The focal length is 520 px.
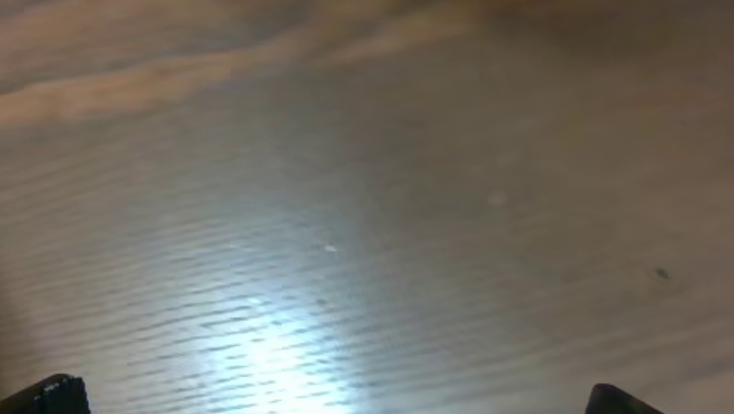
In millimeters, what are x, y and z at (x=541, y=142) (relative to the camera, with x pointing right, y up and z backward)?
(65, 24, -203)

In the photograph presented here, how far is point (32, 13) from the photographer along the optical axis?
189mm

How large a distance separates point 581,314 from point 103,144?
0.205 m

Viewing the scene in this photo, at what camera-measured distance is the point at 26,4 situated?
0.617ft

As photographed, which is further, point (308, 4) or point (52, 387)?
point (308, 4)

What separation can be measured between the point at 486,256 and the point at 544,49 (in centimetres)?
8.1

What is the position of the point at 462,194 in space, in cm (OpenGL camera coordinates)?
(3.7, 0.5, -20.7)

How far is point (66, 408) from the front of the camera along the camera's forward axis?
87mm

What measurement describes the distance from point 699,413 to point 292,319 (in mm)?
179

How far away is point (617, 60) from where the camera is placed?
0.646 ft

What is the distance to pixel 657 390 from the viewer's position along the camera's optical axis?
0.745 feet

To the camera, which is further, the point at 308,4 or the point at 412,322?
the point at 412,322

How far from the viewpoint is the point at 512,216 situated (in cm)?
20.9

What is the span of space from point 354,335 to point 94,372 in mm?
119

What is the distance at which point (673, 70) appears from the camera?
0.198 m

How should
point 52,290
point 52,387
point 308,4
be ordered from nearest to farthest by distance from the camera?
point 52,387, point 308,4, point 52,290

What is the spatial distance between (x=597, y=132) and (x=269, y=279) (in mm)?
139

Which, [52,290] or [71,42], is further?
[52,290]

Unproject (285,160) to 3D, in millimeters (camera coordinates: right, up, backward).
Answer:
(-32, 18, -203)

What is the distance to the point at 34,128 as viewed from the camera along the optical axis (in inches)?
7.81

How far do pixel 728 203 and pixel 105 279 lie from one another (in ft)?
0.824

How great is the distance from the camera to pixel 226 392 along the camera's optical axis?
0.740ft

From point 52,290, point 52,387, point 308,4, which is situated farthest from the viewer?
point 52,290
